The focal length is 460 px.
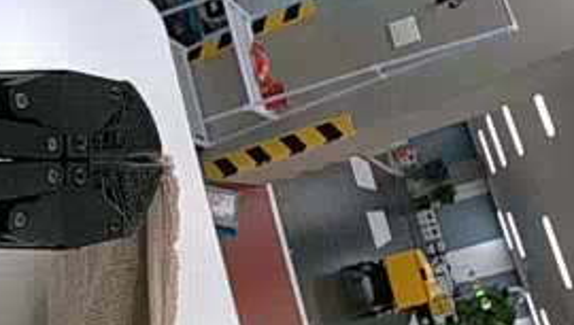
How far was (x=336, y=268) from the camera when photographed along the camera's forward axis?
4329 millimetres

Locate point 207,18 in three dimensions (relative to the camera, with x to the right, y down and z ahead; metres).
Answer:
(-0.422, -0.773, 2.481)

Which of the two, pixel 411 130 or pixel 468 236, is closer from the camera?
pixel 411 130

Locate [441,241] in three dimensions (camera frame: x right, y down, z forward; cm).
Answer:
(497.0, 253.4, 1455.2)

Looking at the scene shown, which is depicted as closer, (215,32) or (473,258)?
(215,32)

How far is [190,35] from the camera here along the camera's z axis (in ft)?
8.200

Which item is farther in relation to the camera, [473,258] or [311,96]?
[473,258]

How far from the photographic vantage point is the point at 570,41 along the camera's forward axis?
1856mm

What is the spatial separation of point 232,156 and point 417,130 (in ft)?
3.572

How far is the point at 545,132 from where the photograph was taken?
628.0cm

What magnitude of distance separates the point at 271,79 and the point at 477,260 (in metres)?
14.076

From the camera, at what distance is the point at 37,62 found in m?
0.418

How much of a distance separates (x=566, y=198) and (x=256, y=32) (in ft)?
18.805

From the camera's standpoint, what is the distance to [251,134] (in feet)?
7.523

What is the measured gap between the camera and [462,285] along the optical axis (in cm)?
1416.0

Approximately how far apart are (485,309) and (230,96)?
8.016 m

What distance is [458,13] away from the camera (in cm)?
203.0
